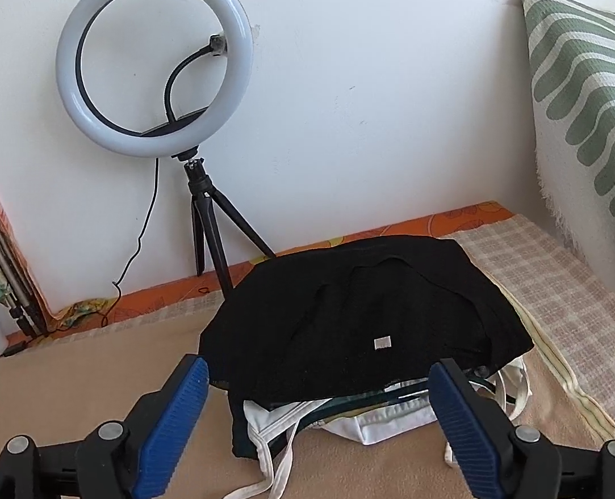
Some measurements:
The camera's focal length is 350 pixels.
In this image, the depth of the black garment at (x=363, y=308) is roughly 292 millimetres.
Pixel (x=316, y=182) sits 531 millimetres from the camera.
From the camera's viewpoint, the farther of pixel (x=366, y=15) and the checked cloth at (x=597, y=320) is pixel (x=366, y=15).
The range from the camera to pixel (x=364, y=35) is 424 millimetres.
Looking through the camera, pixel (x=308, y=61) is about 437 millimetres away.
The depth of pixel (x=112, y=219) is 505 millimetres.
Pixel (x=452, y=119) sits 500 millimetres from the camera.
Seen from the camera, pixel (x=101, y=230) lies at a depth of 511 millimetres.
